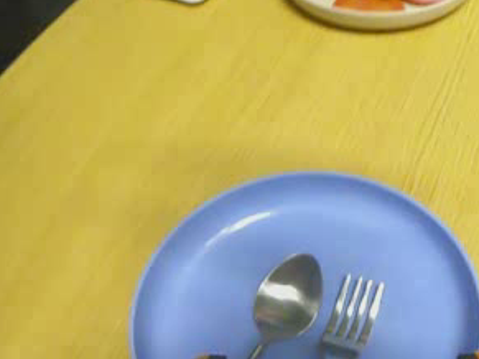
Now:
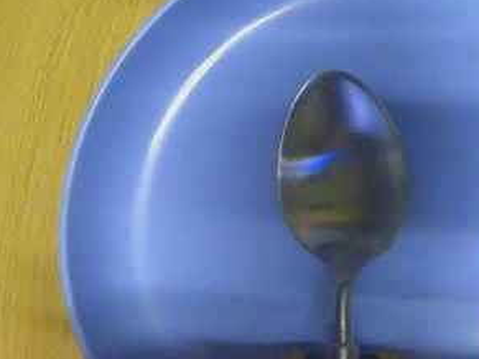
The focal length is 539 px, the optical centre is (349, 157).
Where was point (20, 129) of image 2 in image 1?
[104, 229]
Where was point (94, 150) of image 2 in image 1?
[160, 254]
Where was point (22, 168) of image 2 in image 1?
[99, 251]
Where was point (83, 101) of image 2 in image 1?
[149, 226]
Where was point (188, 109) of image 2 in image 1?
[211, 248]
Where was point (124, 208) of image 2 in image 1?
[163, 286]
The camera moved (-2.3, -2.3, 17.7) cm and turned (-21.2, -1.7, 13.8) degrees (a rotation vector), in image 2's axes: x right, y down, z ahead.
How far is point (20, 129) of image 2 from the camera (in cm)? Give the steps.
Match in image 1: (104, 229)
Lens distortion: too large to triangulate
Depth ≈ 21.1 cm
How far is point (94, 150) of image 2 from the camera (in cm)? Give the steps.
Match in image 1: (160, 254)
Lens distortion: too large to triangulate
Depth ≈ 15.9 cm
